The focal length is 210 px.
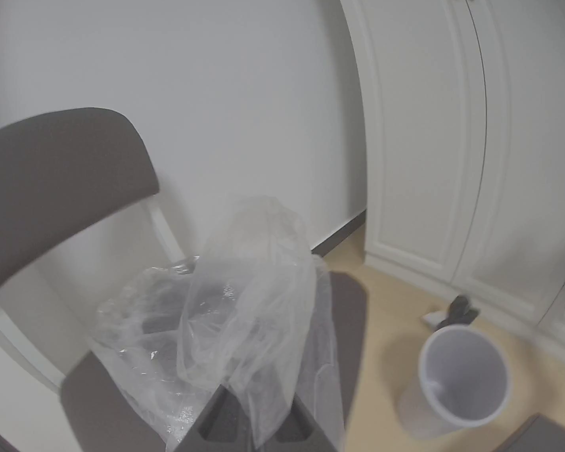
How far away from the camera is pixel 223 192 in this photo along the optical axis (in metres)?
0.607

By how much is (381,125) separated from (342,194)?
46.1 centimetres

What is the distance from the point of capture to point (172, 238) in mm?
401

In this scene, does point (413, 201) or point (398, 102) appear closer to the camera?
point (398, 102)

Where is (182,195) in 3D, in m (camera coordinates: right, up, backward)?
(-0.268, 0.090, -0.519)

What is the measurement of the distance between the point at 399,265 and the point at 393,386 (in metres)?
0.503

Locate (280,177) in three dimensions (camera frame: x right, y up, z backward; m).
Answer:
(-0.007, 0.179, -0.752)

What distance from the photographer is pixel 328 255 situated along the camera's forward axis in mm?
1111

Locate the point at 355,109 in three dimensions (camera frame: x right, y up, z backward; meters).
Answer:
(0.397, 0.623, -1.019)

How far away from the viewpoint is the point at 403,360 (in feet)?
1.731

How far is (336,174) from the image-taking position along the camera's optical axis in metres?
1.001

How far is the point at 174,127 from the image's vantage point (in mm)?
465

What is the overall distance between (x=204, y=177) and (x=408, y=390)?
31.05 inches

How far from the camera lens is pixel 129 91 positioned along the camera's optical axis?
364 millimetres

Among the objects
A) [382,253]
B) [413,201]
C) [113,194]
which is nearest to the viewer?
[113,194]

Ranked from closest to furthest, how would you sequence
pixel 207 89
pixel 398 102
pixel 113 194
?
pixel 113 194 < pixel 207 89 < pixel 398 102

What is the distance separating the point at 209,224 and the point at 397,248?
73.6 centimetres

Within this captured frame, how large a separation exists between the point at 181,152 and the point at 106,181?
10.52 inches

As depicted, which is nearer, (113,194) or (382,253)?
(113,194)

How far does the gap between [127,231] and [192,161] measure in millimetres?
251

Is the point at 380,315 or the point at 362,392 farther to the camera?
the point at 380,315

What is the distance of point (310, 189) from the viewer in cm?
88.5

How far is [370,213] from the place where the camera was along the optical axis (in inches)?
32.80
